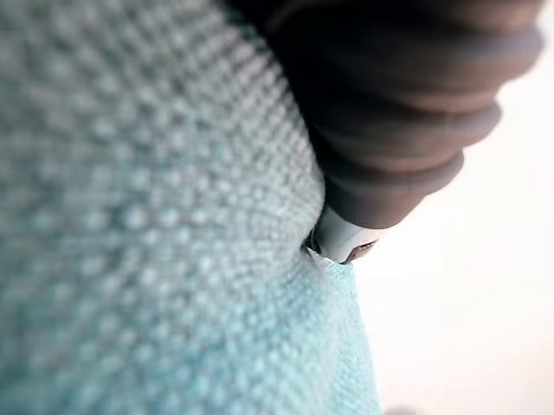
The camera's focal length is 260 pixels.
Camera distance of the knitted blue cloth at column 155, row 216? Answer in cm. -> 5.1 cm
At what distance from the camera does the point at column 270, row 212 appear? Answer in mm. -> 71 mm
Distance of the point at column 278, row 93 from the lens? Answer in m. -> 0.066 m
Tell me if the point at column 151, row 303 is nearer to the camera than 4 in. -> Yes
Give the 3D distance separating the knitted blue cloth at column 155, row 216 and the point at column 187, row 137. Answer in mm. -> 17 mm
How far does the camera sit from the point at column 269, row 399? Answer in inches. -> 2.4 in
